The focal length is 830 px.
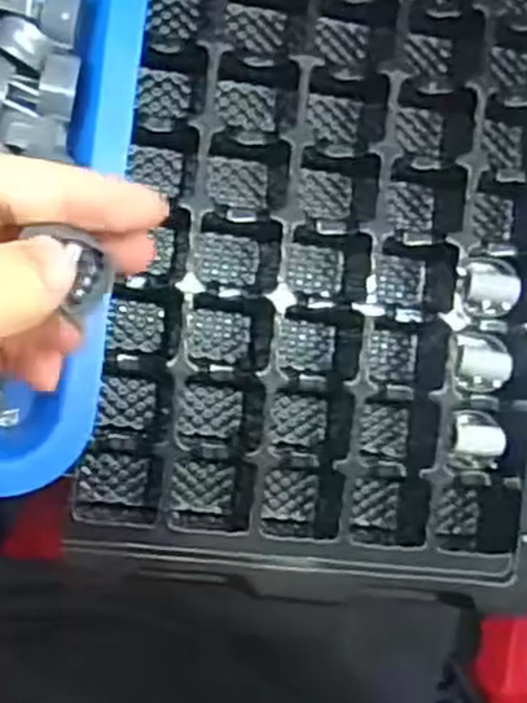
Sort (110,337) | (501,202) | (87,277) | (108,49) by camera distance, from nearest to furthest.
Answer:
(87,277) → (108,49) → (110,337) → (501,202)

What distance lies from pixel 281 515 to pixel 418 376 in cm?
8.7

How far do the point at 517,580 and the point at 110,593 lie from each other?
198 millimetres

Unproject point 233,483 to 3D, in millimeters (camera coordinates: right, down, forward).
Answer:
(-14, 57, 361)

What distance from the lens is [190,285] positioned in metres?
0.327

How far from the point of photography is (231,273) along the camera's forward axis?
0.360 meters

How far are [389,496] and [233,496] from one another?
0.071m

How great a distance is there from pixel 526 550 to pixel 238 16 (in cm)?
25.6

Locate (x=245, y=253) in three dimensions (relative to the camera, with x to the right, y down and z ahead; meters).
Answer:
(-0.009, -0.043, 0.363)

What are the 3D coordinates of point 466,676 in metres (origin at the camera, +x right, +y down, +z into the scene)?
(0.261, 0.427, 1.131)

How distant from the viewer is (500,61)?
39.5 cm

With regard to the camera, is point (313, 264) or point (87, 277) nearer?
point (87, 277)

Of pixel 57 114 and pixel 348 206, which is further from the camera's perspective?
pixel 348 206

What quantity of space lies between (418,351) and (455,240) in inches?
2.08

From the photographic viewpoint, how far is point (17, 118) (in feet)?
1.027

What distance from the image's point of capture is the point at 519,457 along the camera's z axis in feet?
1.197

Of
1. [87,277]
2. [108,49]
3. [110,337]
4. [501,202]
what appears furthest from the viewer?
[501,202]

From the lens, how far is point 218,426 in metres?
0.363

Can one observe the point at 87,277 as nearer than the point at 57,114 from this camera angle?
Yes

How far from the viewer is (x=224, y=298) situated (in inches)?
13.44

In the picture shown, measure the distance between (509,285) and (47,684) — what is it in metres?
0.259

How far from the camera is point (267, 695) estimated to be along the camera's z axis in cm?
38.2

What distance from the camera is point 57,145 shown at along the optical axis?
0.319 metres
